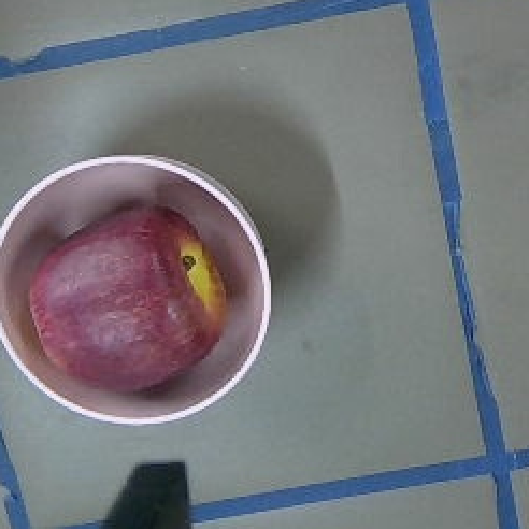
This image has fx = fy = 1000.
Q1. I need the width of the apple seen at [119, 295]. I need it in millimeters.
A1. approximately 81 mm

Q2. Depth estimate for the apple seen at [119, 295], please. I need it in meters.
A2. approximately 0.425 m

